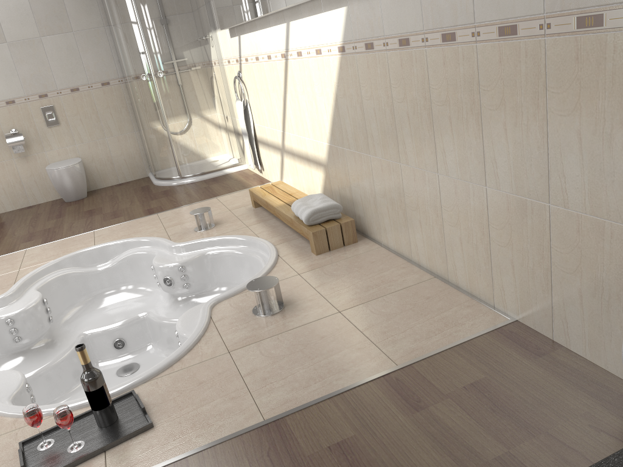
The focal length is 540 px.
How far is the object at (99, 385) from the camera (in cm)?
182.9
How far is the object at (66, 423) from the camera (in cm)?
175.2
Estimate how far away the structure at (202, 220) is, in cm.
379.8
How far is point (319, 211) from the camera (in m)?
3.115
